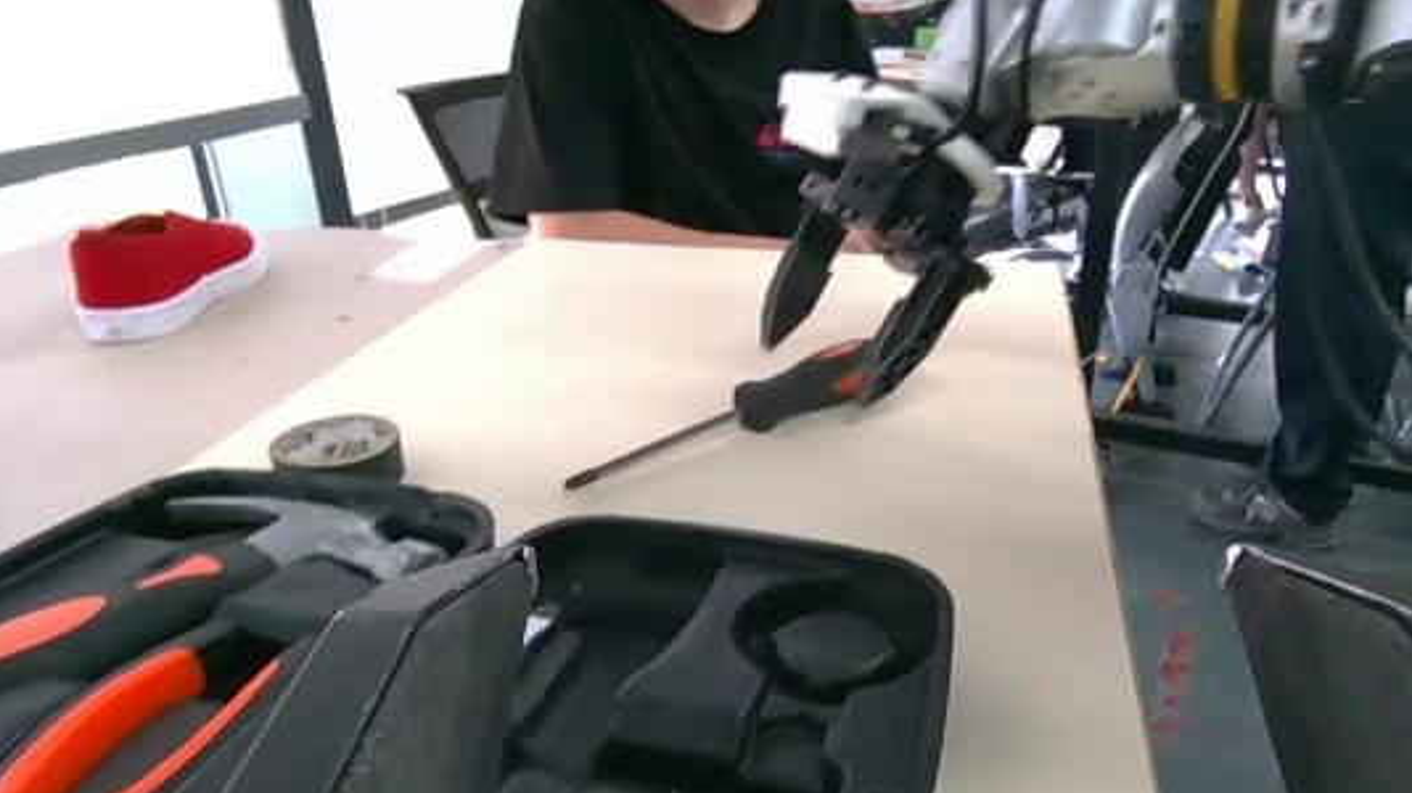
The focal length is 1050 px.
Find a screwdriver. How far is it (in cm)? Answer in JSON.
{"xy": [826, 381], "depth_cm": 50.0}
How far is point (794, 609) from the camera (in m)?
0.315
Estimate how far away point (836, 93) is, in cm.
42.4
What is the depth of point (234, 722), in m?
0.261
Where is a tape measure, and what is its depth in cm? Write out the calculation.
Pixel: (342, 445)
Opposite edges: (279, 438), (400, 450)
Apparent size = sqrt((400 - 279)**2 + (450 - 438)**2) = 122 px
Real size ~ 5.4 cm
Distance = focal length * real size / apparent size = 1050 * 5.4 / 122 = 46.5 cm
